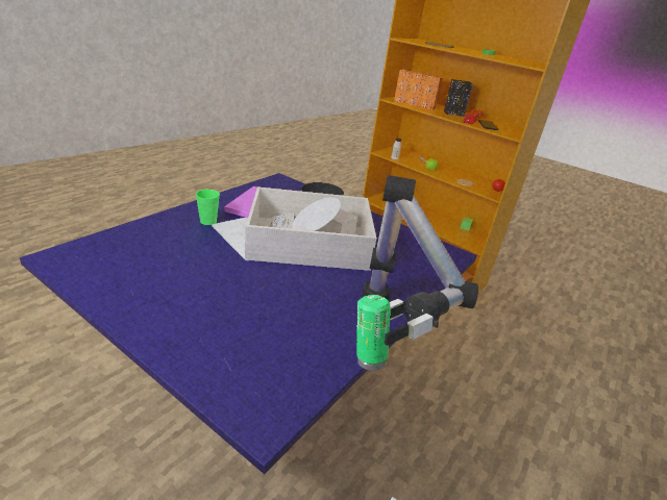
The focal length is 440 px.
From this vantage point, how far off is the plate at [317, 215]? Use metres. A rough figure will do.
1.5m
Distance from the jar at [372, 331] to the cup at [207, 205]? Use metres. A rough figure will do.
0.9m
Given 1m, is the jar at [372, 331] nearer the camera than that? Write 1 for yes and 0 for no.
1
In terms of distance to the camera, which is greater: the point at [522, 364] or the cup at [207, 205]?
the point at [522, 364]
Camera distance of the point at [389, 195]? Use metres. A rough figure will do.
1.0m
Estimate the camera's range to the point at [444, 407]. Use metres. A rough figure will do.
1.8m
